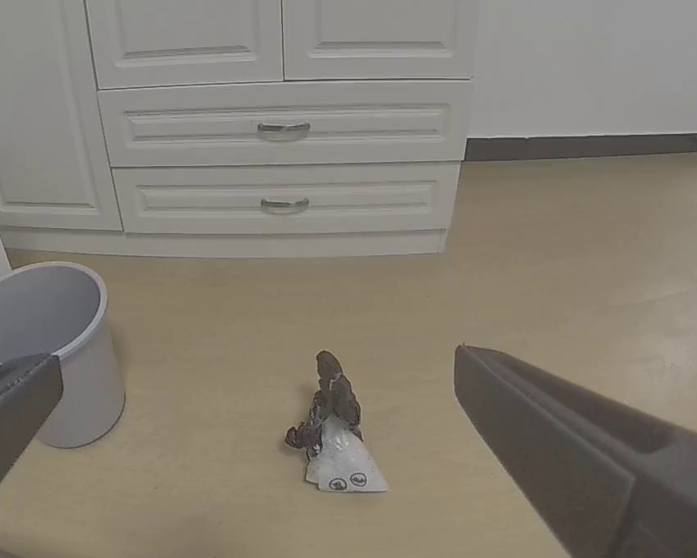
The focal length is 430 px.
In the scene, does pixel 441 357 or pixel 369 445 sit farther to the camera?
pixel 441 357

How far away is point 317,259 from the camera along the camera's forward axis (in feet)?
3.52

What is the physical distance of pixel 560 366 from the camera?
843mm

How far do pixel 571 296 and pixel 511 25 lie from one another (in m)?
0.93

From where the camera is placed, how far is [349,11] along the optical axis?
70.3 cm

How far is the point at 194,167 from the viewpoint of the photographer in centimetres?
86.1

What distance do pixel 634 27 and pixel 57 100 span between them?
194.7 cm

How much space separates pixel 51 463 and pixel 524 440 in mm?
749

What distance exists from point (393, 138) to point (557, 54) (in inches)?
38.44

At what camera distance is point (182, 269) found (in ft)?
3.26

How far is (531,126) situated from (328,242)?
102.6 centimetres

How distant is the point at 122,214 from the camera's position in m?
0.92

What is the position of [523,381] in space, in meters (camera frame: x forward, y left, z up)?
(0.088, -0.035, -0.021)

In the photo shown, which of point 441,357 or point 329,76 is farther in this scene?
point 441,357

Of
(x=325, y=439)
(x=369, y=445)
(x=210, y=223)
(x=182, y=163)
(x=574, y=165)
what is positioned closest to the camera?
(x=325, y=439)

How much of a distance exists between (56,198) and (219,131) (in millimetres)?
463

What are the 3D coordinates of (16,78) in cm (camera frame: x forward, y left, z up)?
(66.1, 70.8, 39.5)

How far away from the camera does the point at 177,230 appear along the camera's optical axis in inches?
37.95

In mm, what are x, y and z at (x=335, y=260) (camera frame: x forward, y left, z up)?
(1074, 30, 44)

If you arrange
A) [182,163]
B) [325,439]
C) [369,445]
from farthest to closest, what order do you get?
[182,163], [369,445], [325,439]

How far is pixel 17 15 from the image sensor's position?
1.887 feet

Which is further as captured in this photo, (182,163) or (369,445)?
(182,163)

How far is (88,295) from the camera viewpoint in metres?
0.62
